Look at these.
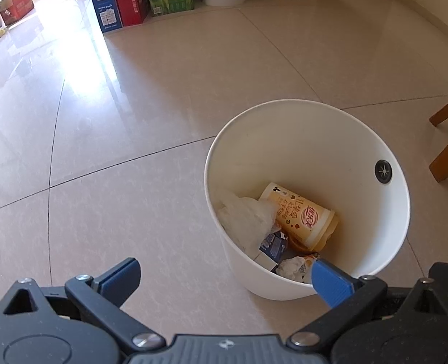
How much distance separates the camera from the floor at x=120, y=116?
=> 69.7cm
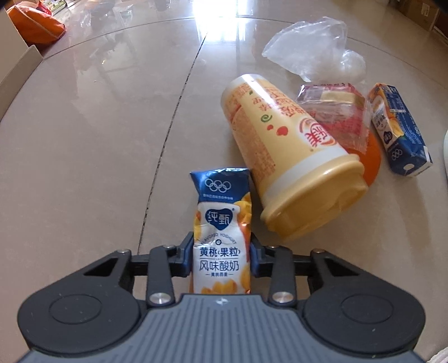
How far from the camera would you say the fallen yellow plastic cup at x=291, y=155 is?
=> 12.3cm
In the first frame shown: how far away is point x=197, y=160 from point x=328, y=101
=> 41.5cm
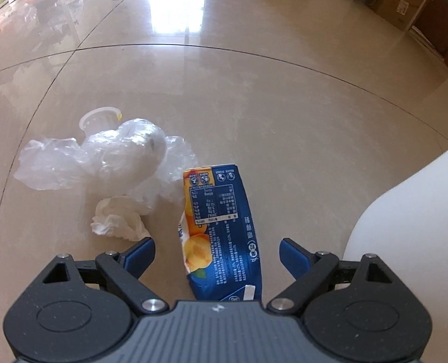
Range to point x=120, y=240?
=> 17.3cm
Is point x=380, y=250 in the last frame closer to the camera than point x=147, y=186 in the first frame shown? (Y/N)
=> Y
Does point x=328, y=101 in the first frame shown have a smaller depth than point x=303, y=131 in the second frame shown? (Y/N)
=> N
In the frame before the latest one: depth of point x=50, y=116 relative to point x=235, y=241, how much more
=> 14.5cm
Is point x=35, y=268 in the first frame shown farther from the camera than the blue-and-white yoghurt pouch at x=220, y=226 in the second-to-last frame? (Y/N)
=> Y
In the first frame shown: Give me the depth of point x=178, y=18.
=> 104.3cm
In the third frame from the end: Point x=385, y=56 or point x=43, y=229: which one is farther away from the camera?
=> point x=385, y=56
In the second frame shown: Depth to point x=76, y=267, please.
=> 17.5cm
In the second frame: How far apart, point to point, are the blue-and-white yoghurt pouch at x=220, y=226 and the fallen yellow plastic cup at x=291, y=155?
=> 6.0cm
